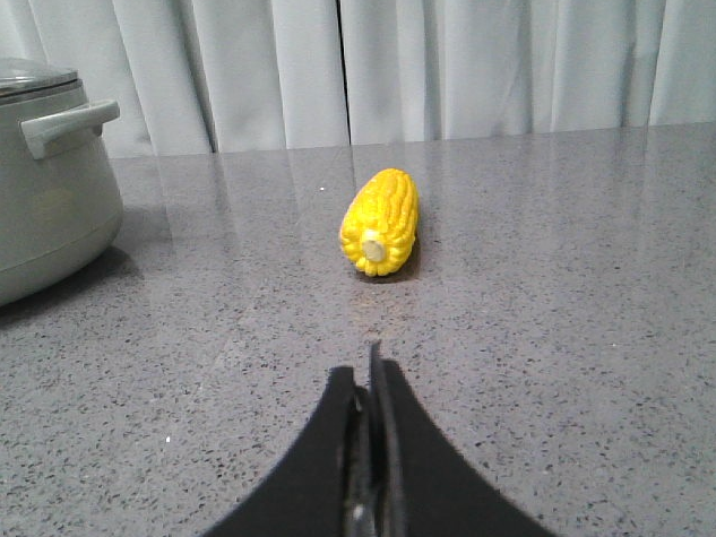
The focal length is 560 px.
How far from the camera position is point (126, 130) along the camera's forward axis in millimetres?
785

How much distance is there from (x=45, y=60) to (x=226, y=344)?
25.11 inches

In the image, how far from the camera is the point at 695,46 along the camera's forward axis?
0.671 metres

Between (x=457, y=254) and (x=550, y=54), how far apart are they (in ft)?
1.376

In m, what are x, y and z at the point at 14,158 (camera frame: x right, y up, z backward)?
(-0.211, 0.067, -0.342)

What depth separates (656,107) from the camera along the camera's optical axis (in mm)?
706

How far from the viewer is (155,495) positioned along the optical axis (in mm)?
222

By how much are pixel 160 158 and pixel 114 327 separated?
489 millimetres

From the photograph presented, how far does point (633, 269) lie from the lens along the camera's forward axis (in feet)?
1.179

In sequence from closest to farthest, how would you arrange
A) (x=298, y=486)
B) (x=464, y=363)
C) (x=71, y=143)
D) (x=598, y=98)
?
(x=298, y=486)
(x=464, y=363)
(x=71, y=143)
(x=598, y=98)

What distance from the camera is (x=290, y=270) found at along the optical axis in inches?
15.88

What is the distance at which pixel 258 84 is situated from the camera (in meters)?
0.747

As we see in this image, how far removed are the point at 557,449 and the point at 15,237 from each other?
1.088 ft

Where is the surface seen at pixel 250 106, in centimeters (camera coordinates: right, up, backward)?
(-14.7, 22.2, -76.0)

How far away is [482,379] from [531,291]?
0.318 ft

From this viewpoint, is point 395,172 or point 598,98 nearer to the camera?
point 395,172

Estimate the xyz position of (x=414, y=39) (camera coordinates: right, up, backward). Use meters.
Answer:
(0.071, 0.289, -0.699)

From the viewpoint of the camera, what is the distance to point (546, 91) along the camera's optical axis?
71.1cm

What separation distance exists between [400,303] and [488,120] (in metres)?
0.467

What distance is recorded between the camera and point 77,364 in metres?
0.313

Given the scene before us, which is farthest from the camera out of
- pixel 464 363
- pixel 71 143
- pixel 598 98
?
pixel 598 98

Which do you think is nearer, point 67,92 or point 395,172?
point 67,92
